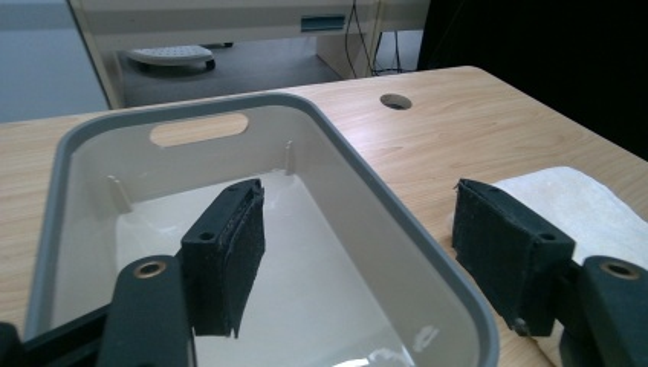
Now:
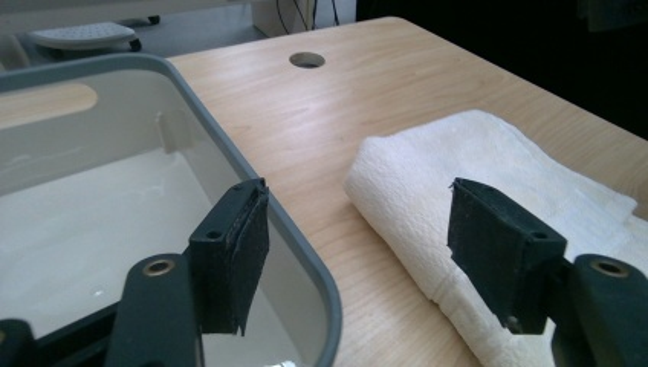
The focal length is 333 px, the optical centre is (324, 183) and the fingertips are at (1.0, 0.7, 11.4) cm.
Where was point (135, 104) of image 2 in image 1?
[272, 133]
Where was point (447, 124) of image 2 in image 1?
[542, 178]
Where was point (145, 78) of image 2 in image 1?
[288, 113]
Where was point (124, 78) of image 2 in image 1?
[272, 112]
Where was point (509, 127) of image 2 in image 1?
[600, 186]
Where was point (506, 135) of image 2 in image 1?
[598, 193]
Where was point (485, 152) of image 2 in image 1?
[578, 207]
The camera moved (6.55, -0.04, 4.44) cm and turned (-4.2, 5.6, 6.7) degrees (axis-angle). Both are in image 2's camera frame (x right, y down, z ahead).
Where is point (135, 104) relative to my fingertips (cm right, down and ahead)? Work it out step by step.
In image 1: (272, 133)
Lens distortion: small
With the camera's turn undone = (272, 133) rotated by (4.2, -5.6, -6.7) degrees = (230, 115)
Shift in x = 230 − 135 = 95 px
Pixels from centre = 230 − 324 = -94 px
Depth = (focal length × move right − pixels from centre × move ahead) / shift = (333 × 6.55 − (-94) × 4.44) / 95 = (2181.15 − (-417.36)) / 95 = 2598.51 / 95 = 27.4 cm
Right of the camera ≈ -15.7 cm
Down from the camera ≈ -6.6 cm
Offset = (right, down, depth) − fingertips = (-15.7, -6.6, 27.4) − (1.0, 0.7, 11.4) = (-16.7, -7.3, 16.0) cm
Between the fingers? no
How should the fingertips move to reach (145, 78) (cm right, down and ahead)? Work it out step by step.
In image 1: (288, 113)
Lens distortion: small
With the camera's turn undone = (288, 113) rotated by (4.2, -5.6, -6.7) degrees = (244, 93)
Shift in x = 244 − 145 = 99 px
Pixels from centre = 244 − 324 = -80 px
Depth = (focal length × move right − pixels from centre × move ahead) / shift = (333 × 6.55 − (-80) × 4.44) / 99 = (2181.15 − (-355.2)) / 99 = 2536.35 / 99 = 25.6 cm
Right of the camera = (x − centre x) × depth / focal length = (145 − 324) × 25.6 / 333 = -13.8 cm
Down from the camera = (y − centre y) × depth / focal length = (78 − 183) × 25.6 / 333 = -8.1 cm
Offset = (right, down, depth) − fingertips = (-13.8, -8.1, 25.6) − (1.0, 0.7, 11.4) = (-14.8, -8.8, 14.2) cm
Between the fingers? no
